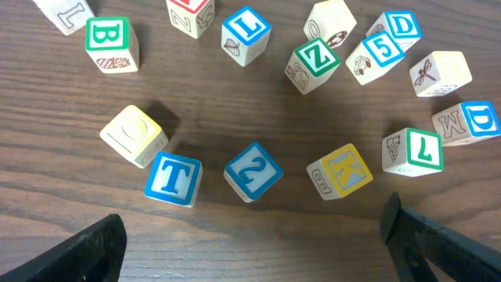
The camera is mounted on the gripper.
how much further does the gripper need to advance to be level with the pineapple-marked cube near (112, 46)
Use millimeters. around 122 millimeters
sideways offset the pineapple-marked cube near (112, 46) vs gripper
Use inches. 3.9 inches left
